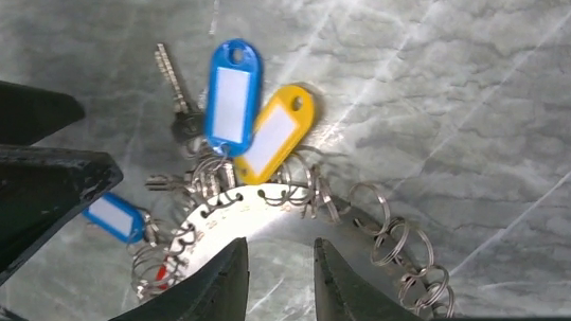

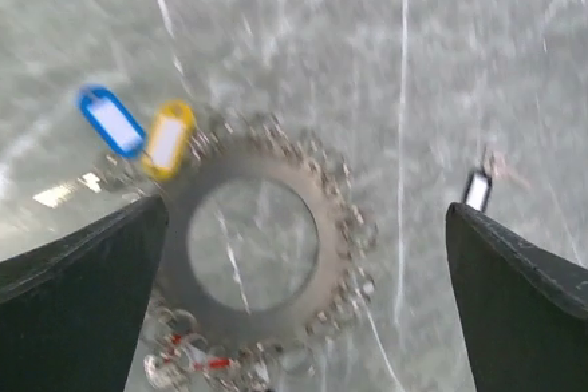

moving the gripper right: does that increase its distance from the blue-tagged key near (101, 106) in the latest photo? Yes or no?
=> yes
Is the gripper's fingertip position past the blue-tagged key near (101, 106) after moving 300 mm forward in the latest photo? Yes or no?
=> yes
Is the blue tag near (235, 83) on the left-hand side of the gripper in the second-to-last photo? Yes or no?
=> yes
